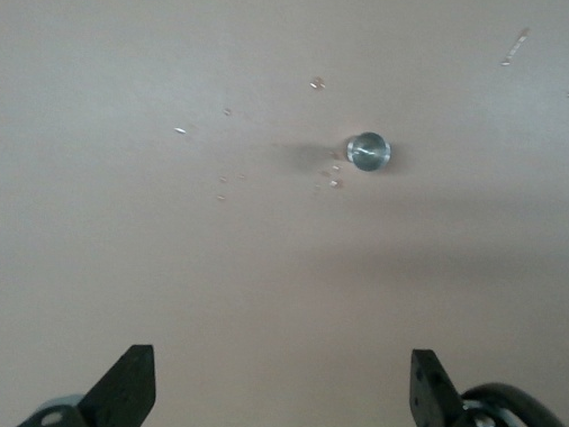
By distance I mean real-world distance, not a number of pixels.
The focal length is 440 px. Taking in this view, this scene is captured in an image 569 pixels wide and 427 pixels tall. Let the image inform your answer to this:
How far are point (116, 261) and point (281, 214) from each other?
0.260 meters

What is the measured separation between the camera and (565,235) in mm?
642

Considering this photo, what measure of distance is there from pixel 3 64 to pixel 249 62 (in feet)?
1.134

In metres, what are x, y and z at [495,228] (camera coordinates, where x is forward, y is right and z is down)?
(0.644, 0.321, 0.023)

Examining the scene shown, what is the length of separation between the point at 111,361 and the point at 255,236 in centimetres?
30.3

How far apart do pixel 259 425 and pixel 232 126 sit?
1.558 feet

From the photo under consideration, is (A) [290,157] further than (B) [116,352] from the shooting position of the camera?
No

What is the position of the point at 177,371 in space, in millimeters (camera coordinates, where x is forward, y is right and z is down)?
(698, -168, 248)

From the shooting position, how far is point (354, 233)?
652 mm

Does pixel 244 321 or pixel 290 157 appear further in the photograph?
pixel 244 321

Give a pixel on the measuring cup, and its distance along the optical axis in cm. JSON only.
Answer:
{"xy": [368, 151], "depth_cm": 62.8}

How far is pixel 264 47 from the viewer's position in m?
0.614

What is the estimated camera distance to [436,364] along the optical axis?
15.9 cm

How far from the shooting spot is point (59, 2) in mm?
614

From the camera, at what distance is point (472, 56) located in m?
0.604

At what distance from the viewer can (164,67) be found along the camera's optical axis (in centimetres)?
62.4

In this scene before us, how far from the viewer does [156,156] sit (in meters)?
0.645
